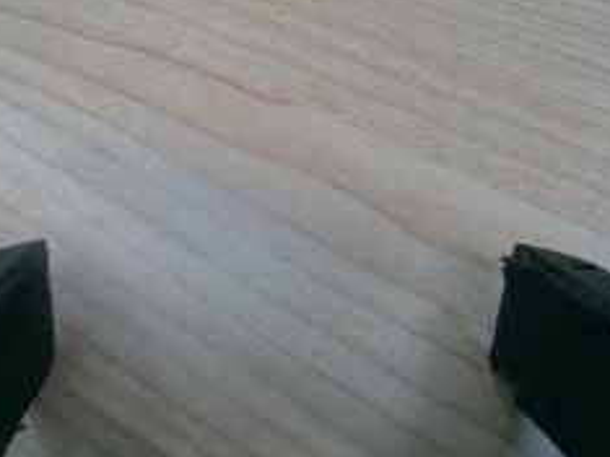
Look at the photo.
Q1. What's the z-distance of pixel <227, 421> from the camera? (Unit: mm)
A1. 109

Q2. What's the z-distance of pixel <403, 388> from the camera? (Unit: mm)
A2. 117

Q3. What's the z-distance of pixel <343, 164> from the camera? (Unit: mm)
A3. 140

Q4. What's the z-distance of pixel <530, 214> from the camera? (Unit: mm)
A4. 139

